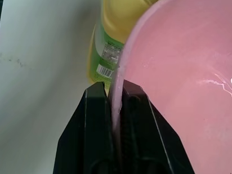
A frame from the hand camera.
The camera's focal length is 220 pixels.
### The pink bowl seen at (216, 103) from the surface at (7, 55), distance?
Roughly 20.9 centimetres

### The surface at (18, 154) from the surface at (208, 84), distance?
Roughly 18.4 centimetres

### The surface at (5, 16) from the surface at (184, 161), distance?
Roughly 25.8 centimetres

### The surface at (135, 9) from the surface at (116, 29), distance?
Roughly 2.1 centimetres

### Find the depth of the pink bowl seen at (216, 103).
Roughly 14.9 centimetres

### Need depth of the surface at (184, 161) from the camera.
Roughly 6.4 centimetres

